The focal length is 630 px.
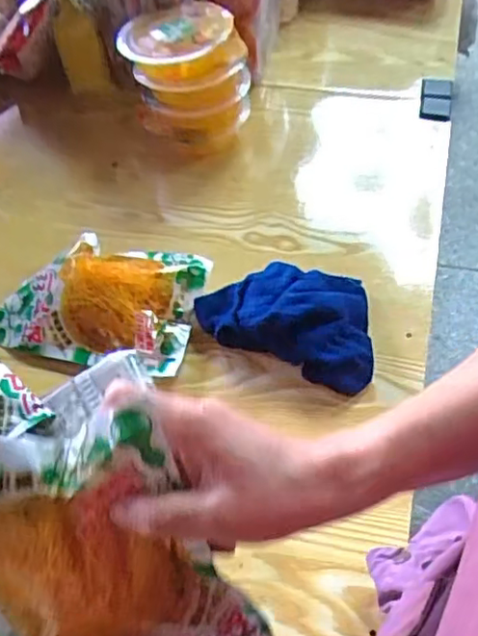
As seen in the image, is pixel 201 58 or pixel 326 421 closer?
pixel 326 421

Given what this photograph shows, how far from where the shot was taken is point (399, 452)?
12.63 inches

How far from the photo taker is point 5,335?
0.700m

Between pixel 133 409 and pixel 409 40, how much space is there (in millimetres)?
912

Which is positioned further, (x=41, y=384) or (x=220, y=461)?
(x=41, y=384)

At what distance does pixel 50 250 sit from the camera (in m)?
0.793

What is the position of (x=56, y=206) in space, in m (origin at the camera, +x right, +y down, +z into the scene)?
(-0.230, -0.136, 0.827)

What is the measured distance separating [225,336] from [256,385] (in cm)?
6.1

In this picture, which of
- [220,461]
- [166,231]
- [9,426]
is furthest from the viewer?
[166,231]

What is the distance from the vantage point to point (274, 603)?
0.493 meters

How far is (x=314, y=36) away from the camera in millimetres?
1036

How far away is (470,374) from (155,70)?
0.588 m

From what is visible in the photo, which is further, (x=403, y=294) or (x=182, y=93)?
(x=182, y=93)

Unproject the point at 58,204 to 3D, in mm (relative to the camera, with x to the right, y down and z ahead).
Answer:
(-228, -138, 827)

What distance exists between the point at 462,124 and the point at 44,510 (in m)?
2.137

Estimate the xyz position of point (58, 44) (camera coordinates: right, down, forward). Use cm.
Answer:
(-24.4, -36.3, 92.0)

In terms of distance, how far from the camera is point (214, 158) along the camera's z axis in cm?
87.0

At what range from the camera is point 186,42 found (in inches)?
32.65

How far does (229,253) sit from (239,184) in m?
0.122

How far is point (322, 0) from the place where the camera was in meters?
1.089

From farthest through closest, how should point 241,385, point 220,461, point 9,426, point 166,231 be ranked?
point 166,231 > point 241,385 > point 9,426 > point 220,461

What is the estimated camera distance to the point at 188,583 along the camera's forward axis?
0.322 metres

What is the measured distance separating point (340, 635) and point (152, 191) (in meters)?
0.578
